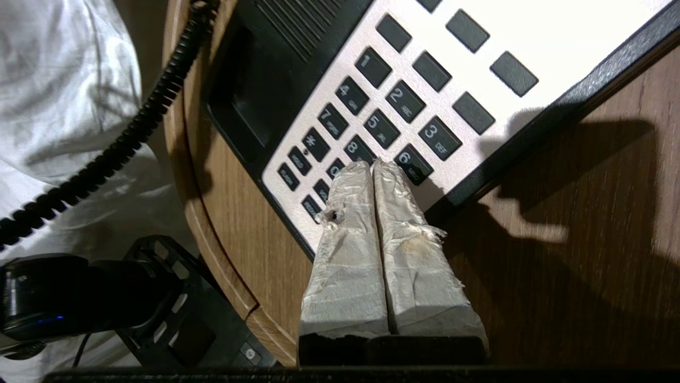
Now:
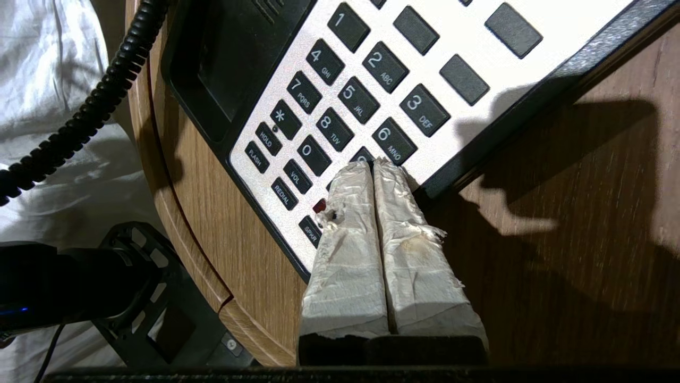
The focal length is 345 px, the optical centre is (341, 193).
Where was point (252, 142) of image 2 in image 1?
[284, 164]
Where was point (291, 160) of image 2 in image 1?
[320, 180]
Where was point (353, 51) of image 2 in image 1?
[376, 87]
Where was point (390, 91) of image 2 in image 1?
[409, 122]
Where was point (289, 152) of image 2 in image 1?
[318, 172]
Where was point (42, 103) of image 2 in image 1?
[80, 126]
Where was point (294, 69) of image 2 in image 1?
[323, 101]
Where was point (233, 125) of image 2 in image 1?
[266, 149]
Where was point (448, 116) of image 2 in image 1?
[460, 143]
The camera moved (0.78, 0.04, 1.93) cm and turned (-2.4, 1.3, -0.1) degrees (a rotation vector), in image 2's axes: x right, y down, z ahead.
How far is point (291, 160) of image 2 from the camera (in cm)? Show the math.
Match in image 1: (320, 180)
Lens distortion: small
With the camera's turn undone = (320, 180) rotated by (2.4, -1.3, 0.1) degrees = (312, 165)
Shift in x = 312 − 291 = 21 px
Pixels from centre = 312 − 341 = -29 px
Depth = (focal length × move right − pixels from centre × move ahead) / shift = (345 × 0.78 − (-29) × 1.93) / 21 = (269.1 − (-55.97)) / 21 = 325.07 / 21 = 15.5 cm
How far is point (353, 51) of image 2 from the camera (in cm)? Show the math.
Match in image 1: (376, 87)
Lens distortion: small
With the camera's turn undone = (376, 87) rotated by (2.4, -1.3, 0.1) degrees = (369, 71)
Shift in y = 71 − 51 = 20 px
Pixels from centre = 71 − 193 = -122 px
Depth = (focal length × move down − pixels from centre × move ahead) / shift = (345 × 0.04 − (-122) × 1.93) / 20 = (13.8 − (-235.46)) / 20 = 249.26 / 20 = 12.5 cm
